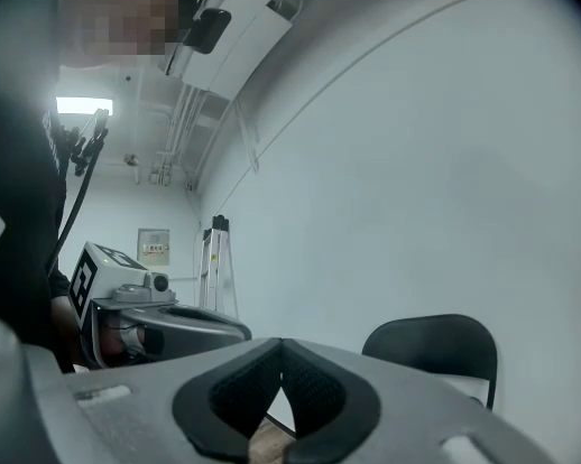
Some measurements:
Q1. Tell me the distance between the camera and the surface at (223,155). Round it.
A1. 6 feet

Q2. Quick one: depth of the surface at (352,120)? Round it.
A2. 2 feet

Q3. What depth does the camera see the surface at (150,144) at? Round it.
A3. 6 feet

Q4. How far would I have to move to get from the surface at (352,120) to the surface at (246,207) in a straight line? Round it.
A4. 3 feet

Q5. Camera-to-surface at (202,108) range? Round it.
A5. 5 feet

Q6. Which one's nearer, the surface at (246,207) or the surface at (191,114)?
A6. the surface at (246,207)

